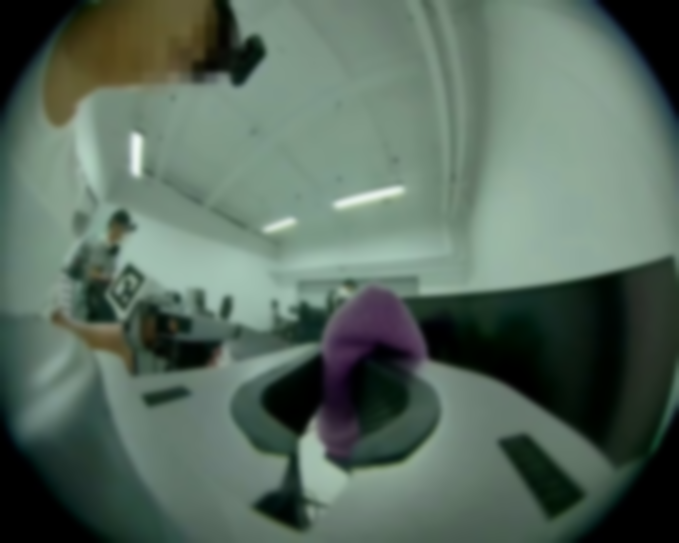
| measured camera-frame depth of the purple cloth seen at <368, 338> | 0.07 m |
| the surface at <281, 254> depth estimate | 5.51 m |
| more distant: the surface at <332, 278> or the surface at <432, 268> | The surface at <332, 278> |
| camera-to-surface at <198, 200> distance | 3.33 m |
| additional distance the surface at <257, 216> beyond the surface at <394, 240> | 0.80 m |
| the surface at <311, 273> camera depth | 4.42 m |
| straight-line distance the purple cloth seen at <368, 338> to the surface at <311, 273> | 4.42 m |
